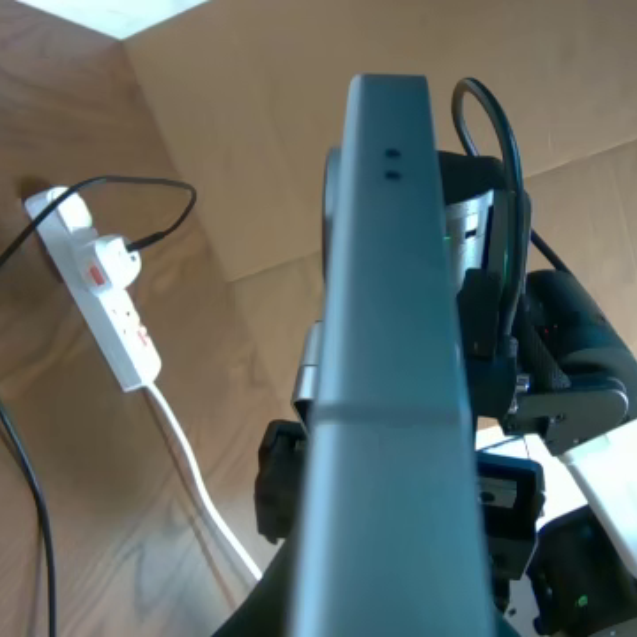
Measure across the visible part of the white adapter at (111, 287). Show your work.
Real span ~ 19.1 cm
Endpoints: (65, 200), (157, 372)
Span in pixels = sqrt((157 - 65)**2 + (372 - 200)**2) = 195 px
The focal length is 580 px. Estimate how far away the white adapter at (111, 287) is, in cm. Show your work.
Distance from the camera = focal length * real span / span in pixels = 580 * 19.1 / 195 = 56.8 cm
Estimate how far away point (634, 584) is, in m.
0.390
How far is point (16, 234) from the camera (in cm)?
49.6
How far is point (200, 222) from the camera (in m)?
0.968
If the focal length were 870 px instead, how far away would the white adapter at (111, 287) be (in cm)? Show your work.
Distance from the camera = focal length * real span / span in pixels = 870 * 19.1 / 195 = 85.2 cm
